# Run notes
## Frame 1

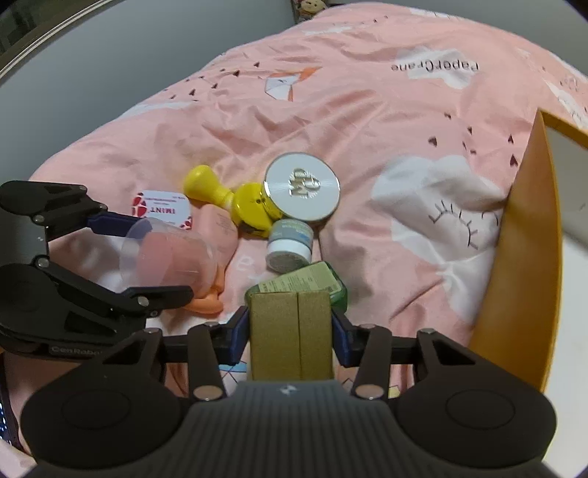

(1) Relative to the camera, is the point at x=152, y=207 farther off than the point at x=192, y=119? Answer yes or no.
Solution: no
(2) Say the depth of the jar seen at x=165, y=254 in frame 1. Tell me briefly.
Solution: Looks like 178 millimetres.
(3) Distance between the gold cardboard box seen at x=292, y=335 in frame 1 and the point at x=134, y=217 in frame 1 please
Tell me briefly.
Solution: I'd say 156 millimetres.
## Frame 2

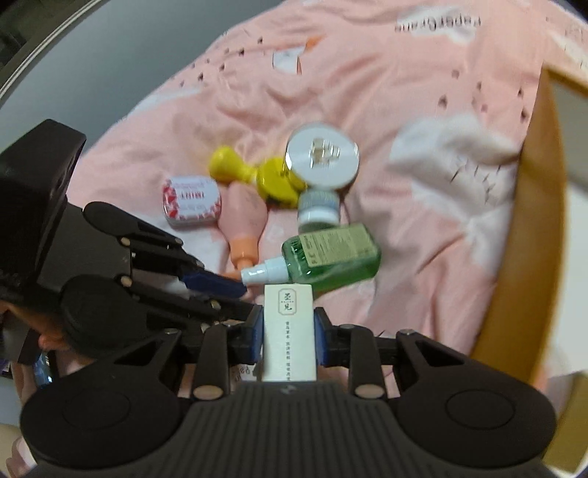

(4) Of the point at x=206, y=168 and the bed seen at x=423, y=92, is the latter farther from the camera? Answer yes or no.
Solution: no
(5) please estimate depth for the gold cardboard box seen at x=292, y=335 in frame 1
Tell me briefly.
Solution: 122 millimetres or so.
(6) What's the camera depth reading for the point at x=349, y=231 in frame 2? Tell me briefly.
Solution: Roughly 235 millimetres from the viewpoint.
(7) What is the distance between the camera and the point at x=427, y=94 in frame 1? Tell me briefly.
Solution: Looks like 346 millimetres.
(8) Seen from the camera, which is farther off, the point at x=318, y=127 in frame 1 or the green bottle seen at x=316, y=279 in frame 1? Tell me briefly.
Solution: It would be the point at x=318, y=127 in frame 1.
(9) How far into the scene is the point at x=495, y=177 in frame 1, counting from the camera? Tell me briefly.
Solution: 219 millimetres from the camera.
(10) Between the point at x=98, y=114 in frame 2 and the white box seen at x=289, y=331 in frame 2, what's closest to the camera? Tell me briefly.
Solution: The white box seen at x=289, y=331 in frame 2 is closest.
